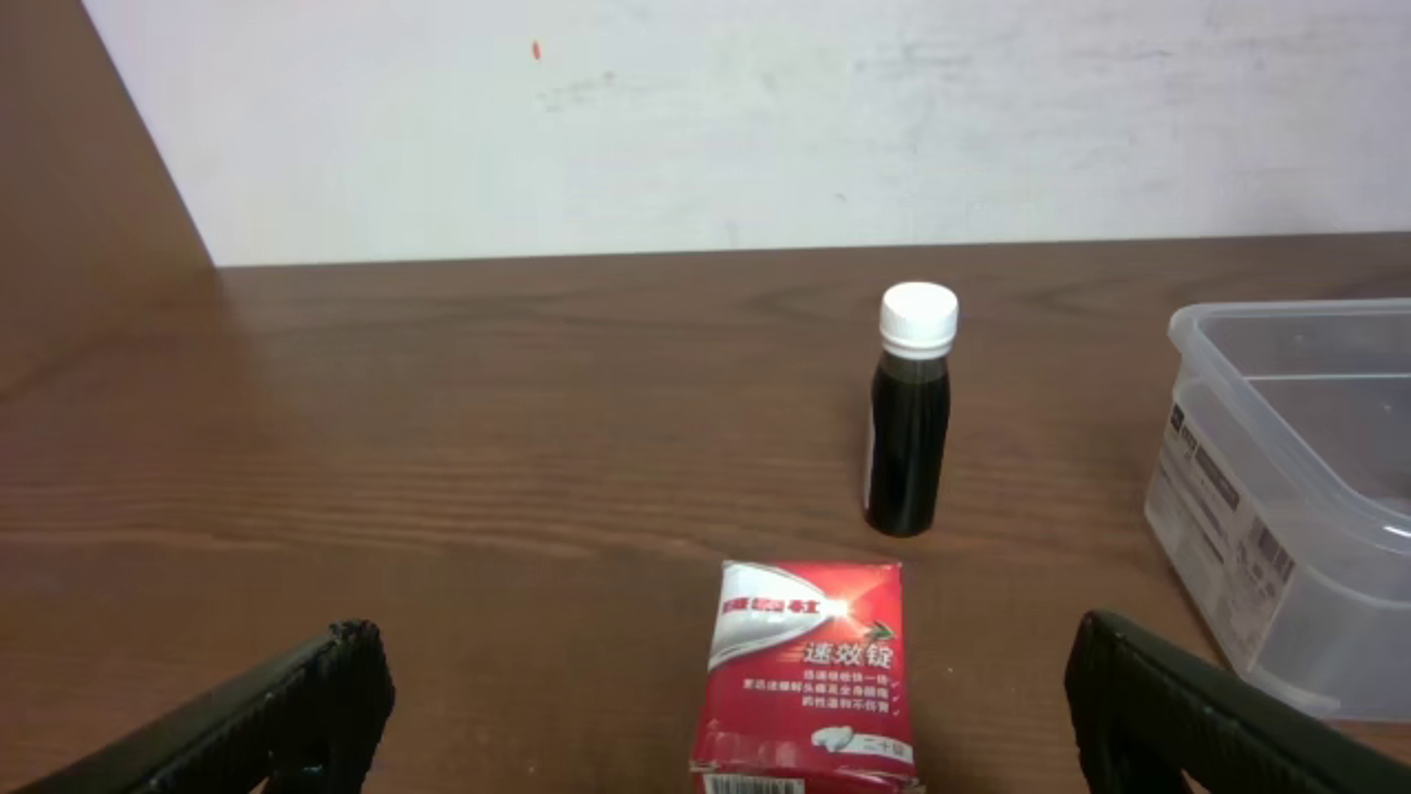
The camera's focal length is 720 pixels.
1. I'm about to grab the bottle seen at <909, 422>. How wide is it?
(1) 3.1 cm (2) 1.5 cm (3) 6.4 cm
1
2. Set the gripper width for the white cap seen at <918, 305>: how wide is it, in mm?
28 mm
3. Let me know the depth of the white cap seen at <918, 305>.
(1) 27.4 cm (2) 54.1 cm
1
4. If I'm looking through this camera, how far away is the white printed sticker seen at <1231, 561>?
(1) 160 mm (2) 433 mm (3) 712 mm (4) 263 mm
4
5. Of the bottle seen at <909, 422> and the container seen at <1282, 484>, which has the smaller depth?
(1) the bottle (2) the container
2
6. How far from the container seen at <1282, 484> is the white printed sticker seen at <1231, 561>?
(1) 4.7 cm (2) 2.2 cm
1
